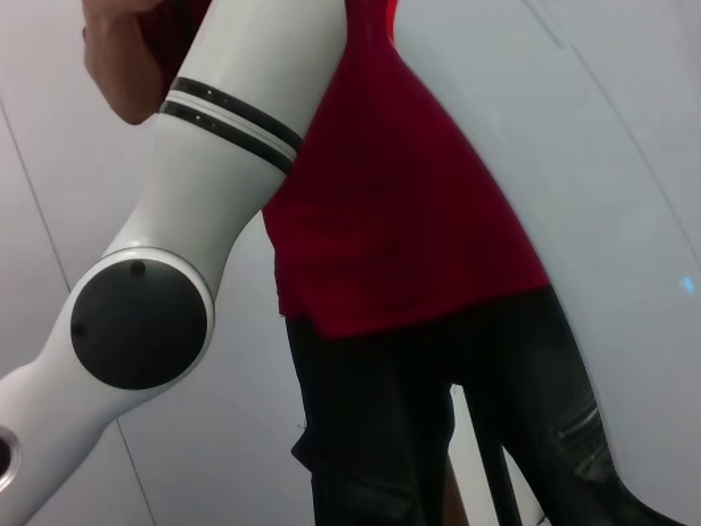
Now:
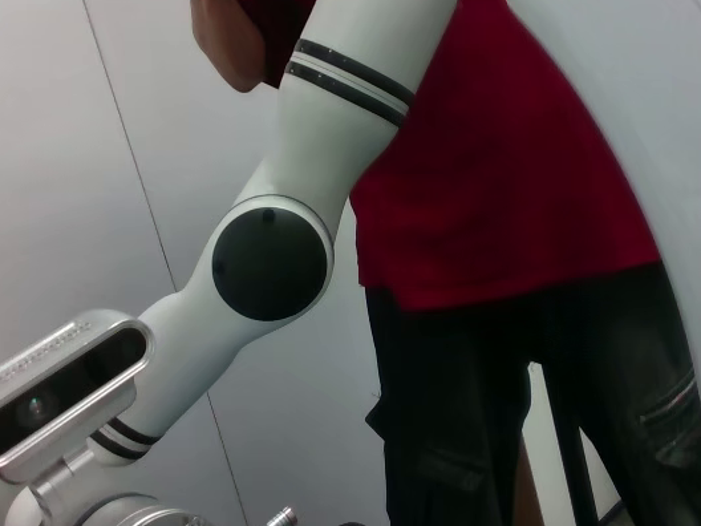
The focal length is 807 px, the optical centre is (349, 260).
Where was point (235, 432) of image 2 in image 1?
[156, 473]
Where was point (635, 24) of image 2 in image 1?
[521, 76]
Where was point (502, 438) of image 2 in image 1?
[427, 462]
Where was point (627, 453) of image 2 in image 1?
[548, 470]
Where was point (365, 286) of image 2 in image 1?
[286, 316]
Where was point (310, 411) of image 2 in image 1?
[233, 445]
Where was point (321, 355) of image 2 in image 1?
[243, 387]
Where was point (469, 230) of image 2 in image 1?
[383, 257]
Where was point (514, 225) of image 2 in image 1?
[427, 250]
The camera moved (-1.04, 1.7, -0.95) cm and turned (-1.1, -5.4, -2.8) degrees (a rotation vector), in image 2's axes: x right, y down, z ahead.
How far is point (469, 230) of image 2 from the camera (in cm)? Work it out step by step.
In image 1: (383, 257)
Lens distortion: small
Corrected for the turn = (383, 257) rotated by (1.1, 5.4, 2.8) degrees = (460, 245)
Parallax in y = 245 − 230 = 15 px
Pixels from centre = 245 − 260 = -15 px
Depth = (focal length × move down − pixels from centre × move ahead) / parallax = (807 × 1.7 − (-15) × (-0.95)) / 15 = (1371.9 − 14.25) / 15 = 1357.65 / 15 = 90.5 cm
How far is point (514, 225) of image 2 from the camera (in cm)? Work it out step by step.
In image 1: (427, 250)
Lens distortion: small
Corrected for the turn = (427, 250) rotated by (1.1, 5.4, 2.8) degrees = (506, 240)
Parallax in y = 240 − 225 = 15 px
Pixels from centre = 240 − 260 = -20 px
Depth = (focal length × move down − pixels from centre × move ahead) / parallax = (807 × 1.7 − (-20) × (-0.95)) / 15 = (1371.9 − 19) / 15 = 1352.9 / 15 = 90.2 cm
